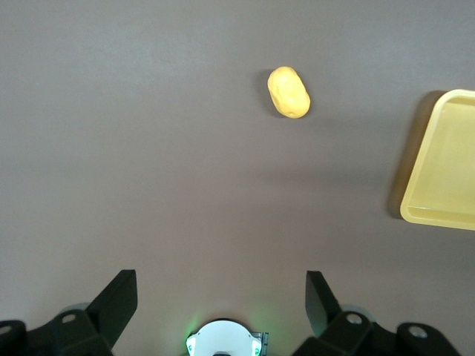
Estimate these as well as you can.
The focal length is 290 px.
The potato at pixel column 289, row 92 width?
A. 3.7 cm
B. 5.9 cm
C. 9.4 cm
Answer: B
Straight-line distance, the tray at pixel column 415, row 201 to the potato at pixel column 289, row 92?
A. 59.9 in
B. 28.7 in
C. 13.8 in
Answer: C
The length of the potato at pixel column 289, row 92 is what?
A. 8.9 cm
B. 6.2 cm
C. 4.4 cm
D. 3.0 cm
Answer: A
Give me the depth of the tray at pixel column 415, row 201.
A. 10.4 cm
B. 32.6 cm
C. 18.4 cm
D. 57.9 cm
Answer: D
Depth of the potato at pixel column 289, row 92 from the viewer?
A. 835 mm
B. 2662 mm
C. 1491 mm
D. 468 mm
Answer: D
